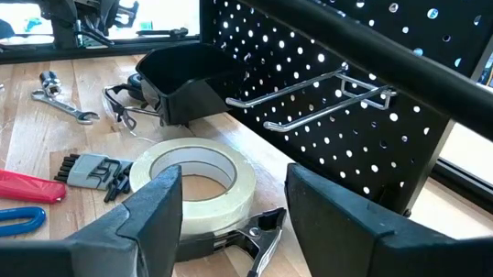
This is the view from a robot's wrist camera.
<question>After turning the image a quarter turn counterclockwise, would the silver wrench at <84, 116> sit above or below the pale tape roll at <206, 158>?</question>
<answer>below</answer>
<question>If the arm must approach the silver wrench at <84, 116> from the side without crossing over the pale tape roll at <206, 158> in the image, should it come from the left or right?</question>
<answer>left</answer>
